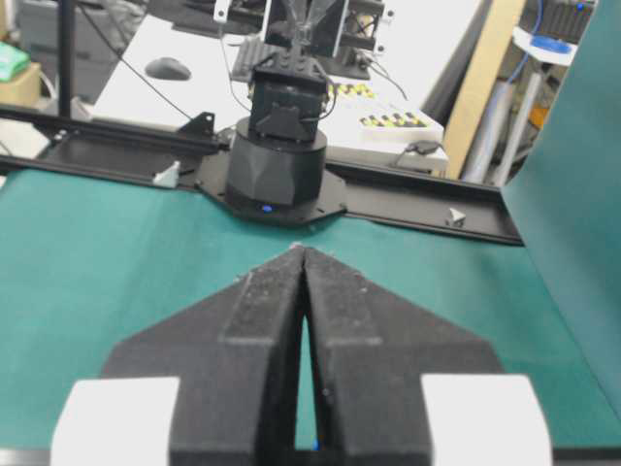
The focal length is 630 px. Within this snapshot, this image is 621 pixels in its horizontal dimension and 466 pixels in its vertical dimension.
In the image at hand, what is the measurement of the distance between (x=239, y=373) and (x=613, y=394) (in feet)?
1.902

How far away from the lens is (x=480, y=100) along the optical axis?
2.260 metres

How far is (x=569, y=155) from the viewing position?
25.99 inches

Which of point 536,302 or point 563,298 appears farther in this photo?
point 536,302

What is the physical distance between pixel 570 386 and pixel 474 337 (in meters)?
0.588

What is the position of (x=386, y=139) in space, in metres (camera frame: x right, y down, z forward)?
(0.140, -0.180, 1.105)

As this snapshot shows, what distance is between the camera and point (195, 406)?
0.256 ft

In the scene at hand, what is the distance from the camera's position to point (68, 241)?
0.668 metres

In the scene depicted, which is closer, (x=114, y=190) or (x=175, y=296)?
(x=175, y=296)

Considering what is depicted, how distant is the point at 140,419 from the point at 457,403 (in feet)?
0.129

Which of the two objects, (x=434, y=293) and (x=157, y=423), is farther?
(x=434, y=293)

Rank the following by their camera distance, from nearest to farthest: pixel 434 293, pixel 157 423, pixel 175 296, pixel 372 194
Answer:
1. pixel 157 423
2. pixel 175 296
3. pixel 434 293
4. pixel 372 194

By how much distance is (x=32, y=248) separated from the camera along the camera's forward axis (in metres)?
0.646

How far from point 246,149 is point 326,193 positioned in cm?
13.8

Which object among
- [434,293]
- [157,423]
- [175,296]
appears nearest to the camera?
[157,423]

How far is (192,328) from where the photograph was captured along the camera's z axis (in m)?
0.099

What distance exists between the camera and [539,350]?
25.89 inches

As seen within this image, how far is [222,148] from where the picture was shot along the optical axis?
920mm

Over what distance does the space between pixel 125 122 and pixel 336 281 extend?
91.2 centimetres

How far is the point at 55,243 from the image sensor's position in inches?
26.07

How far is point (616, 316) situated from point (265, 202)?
0.406 meters

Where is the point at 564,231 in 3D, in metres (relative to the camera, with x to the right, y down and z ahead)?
(0.269, -0.011, 0.659)

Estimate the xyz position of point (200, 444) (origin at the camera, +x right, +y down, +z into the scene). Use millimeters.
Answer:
(-13, 25, 77)
